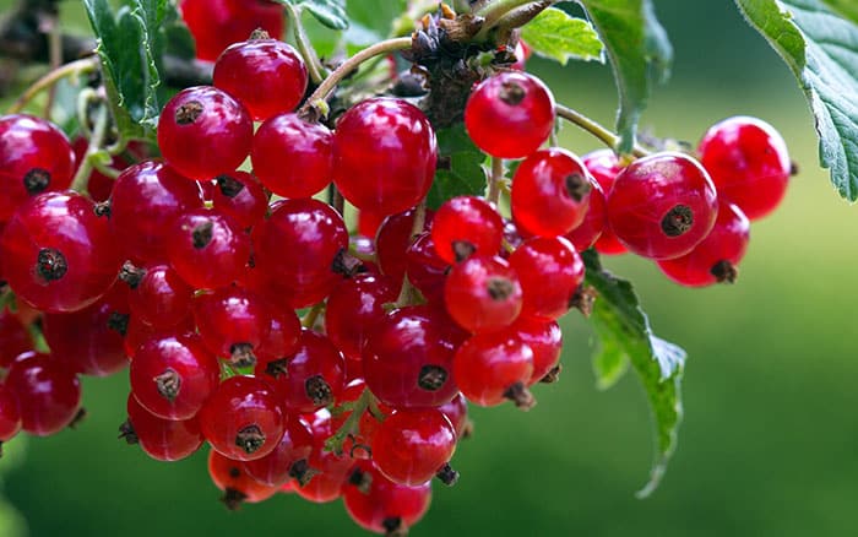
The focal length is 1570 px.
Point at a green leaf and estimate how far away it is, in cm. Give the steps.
Pixel: (642, 358)
Endpoints: (591, 250), (672, 454)
Apparent span = sqrt((672 - 591)^2 + (454 - 250)^2) = 219 px
Physical span: about 2.3 cm
Depth = focal length * physical span / apparent span = 1570 * 2.3 / 219 = 16.5 cm
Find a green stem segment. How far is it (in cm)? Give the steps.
Pixel: (351, 68)
Endpoints: (300, 110), (410, 37)
Apparent span = sqrt((410 - 300)^2 + (110 - 37)^2) = 132 px
Physical span: about 1.1 cm
Depth = focal length * physical span / apparent span = 1570 * 1.1 / 132 = 13.1 cm
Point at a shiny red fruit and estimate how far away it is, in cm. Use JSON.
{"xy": [384, 156], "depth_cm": 12.9}
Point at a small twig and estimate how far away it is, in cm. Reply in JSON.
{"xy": [596, 129], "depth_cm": 14.6}
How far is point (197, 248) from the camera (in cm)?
12.9
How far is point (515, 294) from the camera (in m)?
0.124
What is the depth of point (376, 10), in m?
0.204
